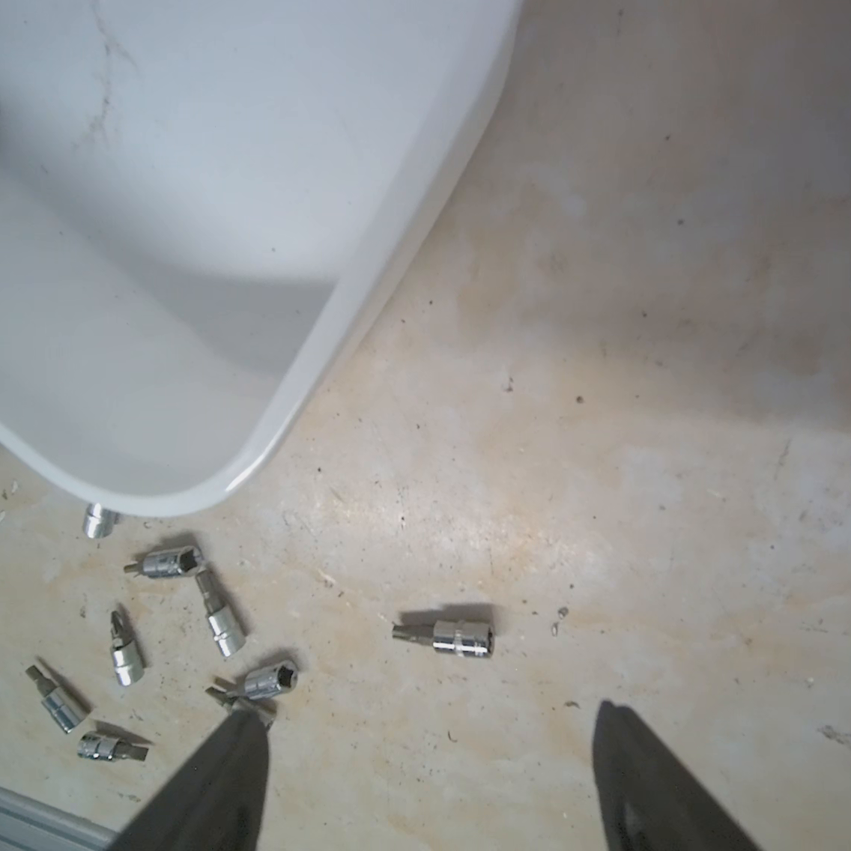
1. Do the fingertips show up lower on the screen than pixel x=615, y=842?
No.
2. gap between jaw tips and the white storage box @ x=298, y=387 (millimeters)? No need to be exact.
About 63 mm.
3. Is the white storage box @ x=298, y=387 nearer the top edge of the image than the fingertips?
Yes.
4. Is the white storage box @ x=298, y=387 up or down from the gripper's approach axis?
Up.
